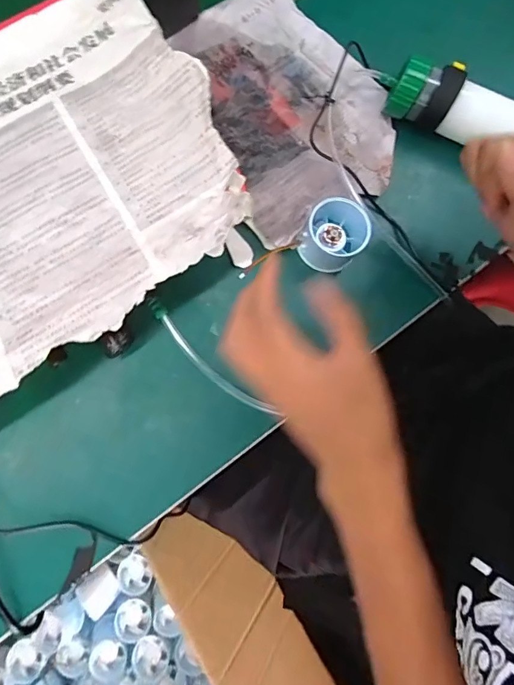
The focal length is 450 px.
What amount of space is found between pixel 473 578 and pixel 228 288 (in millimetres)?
246

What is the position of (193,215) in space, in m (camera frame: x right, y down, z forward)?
(-0.046, -0.097, 0.311)

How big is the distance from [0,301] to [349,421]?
0.802 ft

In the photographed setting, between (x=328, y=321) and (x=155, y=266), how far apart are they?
4.84 inches

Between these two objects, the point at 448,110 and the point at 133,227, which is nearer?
the point at 133,227

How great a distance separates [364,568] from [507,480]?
0.131 metres

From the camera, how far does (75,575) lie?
38.6 centimetres

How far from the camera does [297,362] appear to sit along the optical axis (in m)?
0.304

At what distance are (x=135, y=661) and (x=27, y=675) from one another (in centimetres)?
15.5

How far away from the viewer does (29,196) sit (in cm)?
31.1

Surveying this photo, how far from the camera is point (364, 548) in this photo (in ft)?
1.100

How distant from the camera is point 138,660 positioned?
798mm

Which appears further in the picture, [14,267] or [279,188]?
[279,188]

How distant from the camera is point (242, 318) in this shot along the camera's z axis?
30.6 cm

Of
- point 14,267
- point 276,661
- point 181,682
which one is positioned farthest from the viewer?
point 181,682

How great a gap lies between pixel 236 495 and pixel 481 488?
27.4 cm

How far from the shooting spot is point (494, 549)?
372 millimetres

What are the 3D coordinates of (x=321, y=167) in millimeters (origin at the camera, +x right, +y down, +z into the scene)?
(62, -173, 406)

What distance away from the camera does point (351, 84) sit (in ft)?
1.382

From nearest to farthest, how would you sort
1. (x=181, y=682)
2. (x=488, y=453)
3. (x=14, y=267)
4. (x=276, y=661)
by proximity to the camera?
(x=14, y=267)
(x=488, y=453)
(x=276, y=661)
(x=181, y=682)

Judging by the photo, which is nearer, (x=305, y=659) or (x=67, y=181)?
(x=67, y=181)

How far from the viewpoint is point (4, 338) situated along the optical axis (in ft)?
0.983

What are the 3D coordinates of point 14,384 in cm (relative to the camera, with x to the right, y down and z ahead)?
(-15.4, 1.9, 29.3)
